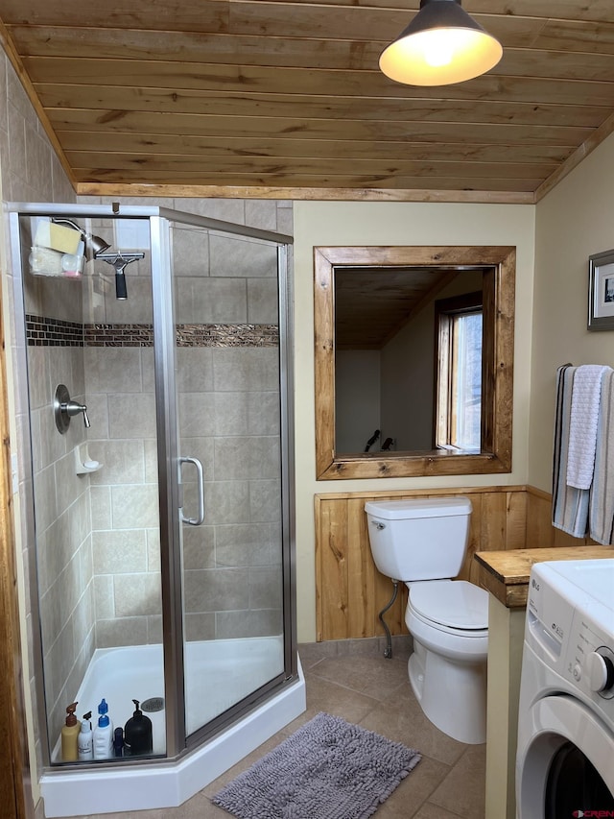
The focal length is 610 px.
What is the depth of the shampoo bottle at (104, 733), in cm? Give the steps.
Edge pixels: (103, 698), (103, 759)
Real size ≈ 20.8 cm
Size in pixels = 759 - 698 = 61 px
Distance from the camera = focal length · real size / size in pixels = 610 · 20.8 / 61 = 208.0 cm
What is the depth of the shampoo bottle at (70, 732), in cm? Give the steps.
Edge pixels: (72, 703), (68, 762)
Real size ≈ 20.3 cm
Size in pixels = √((72 - 68)² + (762 - 703)²) = 59 px
Distance from the camera = focal length · real size / size in pixels = 610 · 20.3 / 59 = 209.9 cm
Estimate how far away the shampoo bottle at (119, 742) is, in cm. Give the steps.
Edge pixels: (118, 727), (118, 757)
Real size ≈ 10.3 cm
Size in pixels = 757 - 727 = 30 px
Distance from the camera = focal length · real size / size in pixels = 610 · 10.3 / 30 = 209.4 cm
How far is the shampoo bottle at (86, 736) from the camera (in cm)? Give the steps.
Edge pixels: (85, 713), (85, 761)
Real size ≈ 16.2 cm
Size in pixels = 761 - 713 = 48 px
Distance from the camera = focal length · real size / size in pixels = 610 · 16.2 / 48 = 205.9 cm
